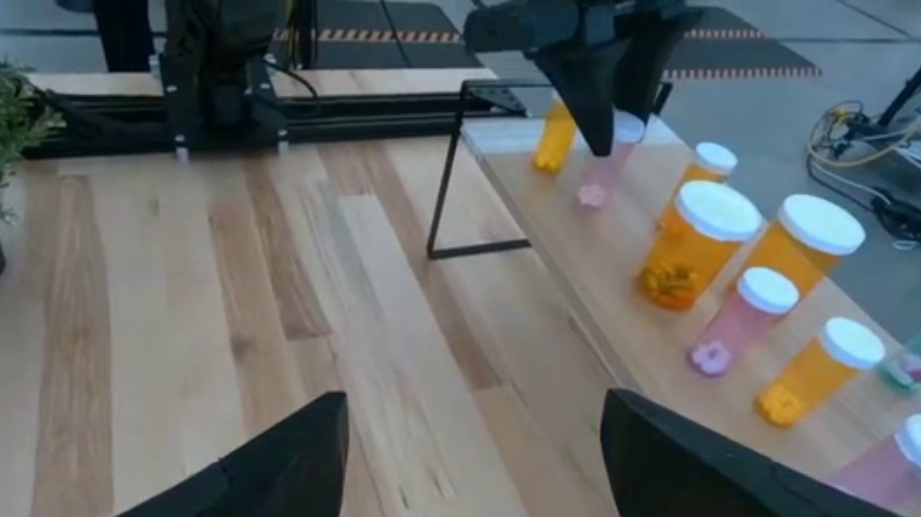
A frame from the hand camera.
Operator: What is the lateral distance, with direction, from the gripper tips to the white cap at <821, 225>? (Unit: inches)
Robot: Right by 8.3 in
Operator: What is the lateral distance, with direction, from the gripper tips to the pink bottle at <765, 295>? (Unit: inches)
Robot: Right by 6.0 in
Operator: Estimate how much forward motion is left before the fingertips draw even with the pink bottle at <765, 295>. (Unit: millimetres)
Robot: 163 mm
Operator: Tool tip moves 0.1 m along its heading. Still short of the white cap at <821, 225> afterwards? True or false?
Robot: True
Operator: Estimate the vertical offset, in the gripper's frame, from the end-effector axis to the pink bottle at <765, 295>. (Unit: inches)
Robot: Down by 1.1 in
